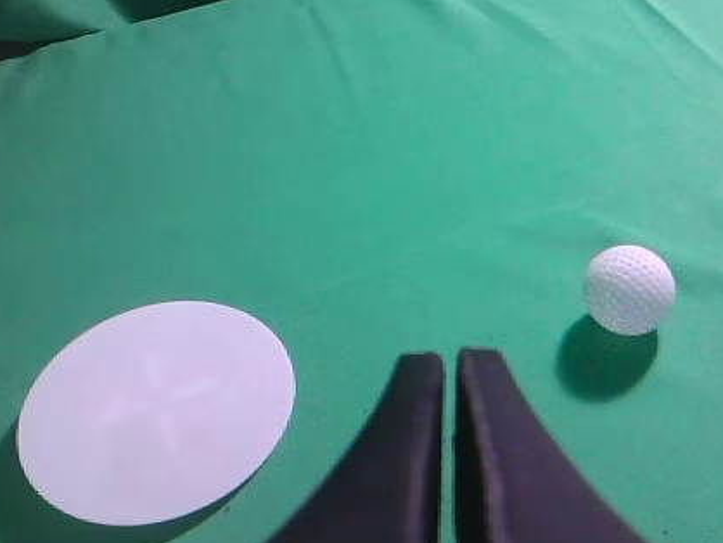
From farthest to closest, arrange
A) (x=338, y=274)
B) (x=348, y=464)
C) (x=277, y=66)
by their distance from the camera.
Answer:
(x=277, y=66)
(x=338, y=274)
(x=348, y=464)

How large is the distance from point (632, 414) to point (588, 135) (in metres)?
0.200

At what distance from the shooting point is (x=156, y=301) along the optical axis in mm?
466

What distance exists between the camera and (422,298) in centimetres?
43.0

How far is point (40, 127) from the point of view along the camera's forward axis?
623mm

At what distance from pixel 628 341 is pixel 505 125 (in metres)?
0.187

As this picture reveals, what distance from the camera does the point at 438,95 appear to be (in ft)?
1.834

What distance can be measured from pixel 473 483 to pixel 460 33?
1.843 feet

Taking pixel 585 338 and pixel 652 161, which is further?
pixel 652 161

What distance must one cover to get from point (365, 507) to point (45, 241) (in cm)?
48.1

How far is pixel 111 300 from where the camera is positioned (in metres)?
0.474

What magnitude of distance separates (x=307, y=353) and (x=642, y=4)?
37.5 centimetres

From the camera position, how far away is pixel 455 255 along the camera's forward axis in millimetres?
448

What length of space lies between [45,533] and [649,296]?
0.269 m

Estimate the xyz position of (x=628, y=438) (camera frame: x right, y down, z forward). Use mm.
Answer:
(110, 69, 350)

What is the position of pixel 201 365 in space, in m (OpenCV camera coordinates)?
(-0.075, 0.044, 0.418)

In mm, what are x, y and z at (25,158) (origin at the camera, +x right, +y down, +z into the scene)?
(-225, -78, 595)

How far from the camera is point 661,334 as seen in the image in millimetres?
382

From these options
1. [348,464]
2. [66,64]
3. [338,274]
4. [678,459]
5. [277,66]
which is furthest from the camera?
[66,64]

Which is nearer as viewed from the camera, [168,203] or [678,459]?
[678,459]

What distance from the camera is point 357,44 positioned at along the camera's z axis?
24.82 inches

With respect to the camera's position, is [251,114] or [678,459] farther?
[251,114]

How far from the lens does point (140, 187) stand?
1.791 feet
